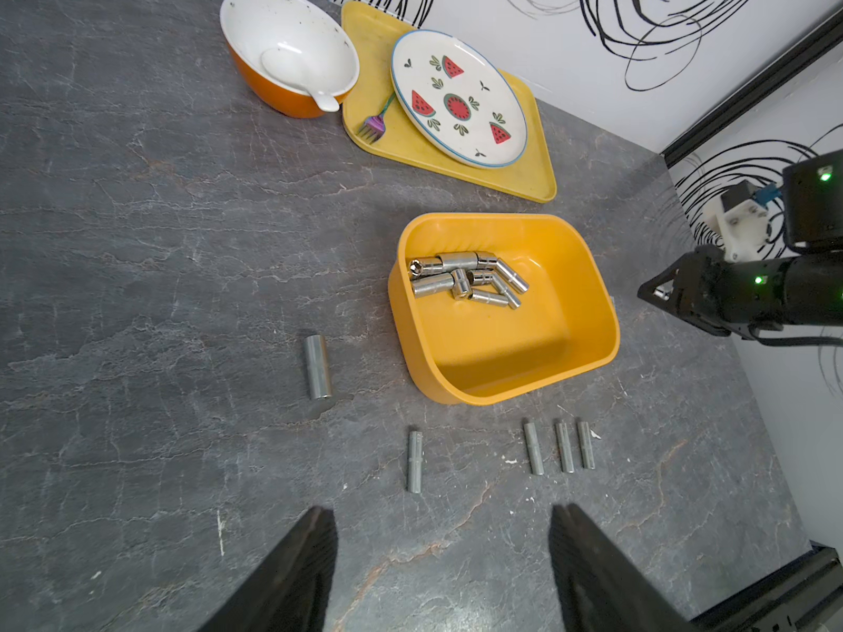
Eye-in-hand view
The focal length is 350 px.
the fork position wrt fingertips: left: 7.9 centimeters, up: 8.5 centimeters, forward: 37.4 centimeters
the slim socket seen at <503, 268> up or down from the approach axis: down
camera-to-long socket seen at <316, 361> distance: 28.0 centimeters
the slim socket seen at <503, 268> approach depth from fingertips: 32.1 centimeters
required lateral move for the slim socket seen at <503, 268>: right
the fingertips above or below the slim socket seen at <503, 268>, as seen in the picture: below
